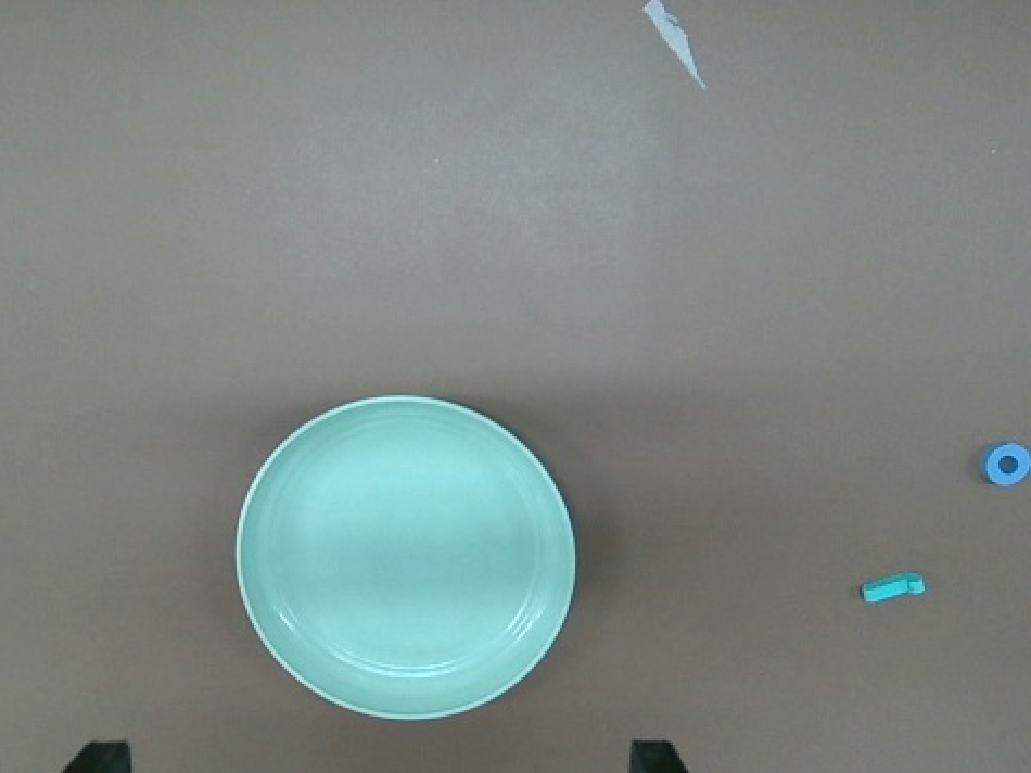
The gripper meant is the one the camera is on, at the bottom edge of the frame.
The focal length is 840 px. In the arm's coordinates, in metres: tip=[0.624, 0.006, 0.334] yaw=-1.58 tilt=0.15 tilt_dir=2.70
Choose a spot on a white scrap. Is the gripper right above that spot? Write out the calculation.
White scrap: pixel (669, 24)
Spot straight below the gripper: (454, 422)
Gap right in the image ≈ 0.118 m
Gap up in the image ≈ 0.214 m
Image right, in the arm's axes = (cos(yaw), sin(yaw)) = (cos(-1.58), sin(-1.58)) = (-0.009, -1.000)
Image up, in the arm's axes = (-sin(yaw), cos(yaw)) = (1.000, -0.009)
Move = gap right · image right + gap up · image up = 0.118 · (-0.009, -1.000) + 0.214 · (1.000, -0.009) = (0.213, -0.120) m
Goal = tip + move = (0.624, 0.006) + (0.213, -0.120) = (0.837, -0.114) m
Distance to move = √(0.213² + (-0.120)²) = 0.244 m
Lined up (within 0.02 m)? 0.244 ≥ 0.02, so no
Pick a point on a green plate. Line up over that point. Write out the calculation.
Green plate: pixel (409, 539)
Spot straight below the gripper: (454, 422)
Gap right in the image ≈ -0.028 m
Gap up in the image ≈ -0.073 m
Image right, in the arm's axes = (cos(yaw), sin(yaw)) = (cos(-1.58), sin(-1.58)) = (-0.009, -1.000)
Image up, in the arm's axes = (-sin(yaw), cos(yaw)) = (1.000, -0.009)
Move = gap right · image right + gap up · image up = -0.028 · (-0.009, -1.000) + (-0.073) · (1.000, -0.009) = (-0.073, 0.029) m
Goal = tip + move = (0.624, 0.006) + (-0.073, 0.029) = (0.551, 0.035) m
Distance to move = √((-0.073)² + 0.029²) = 0.079 m
Lined up before moving (within 0.02 m)? 0.079 ≥ 0.02, so no
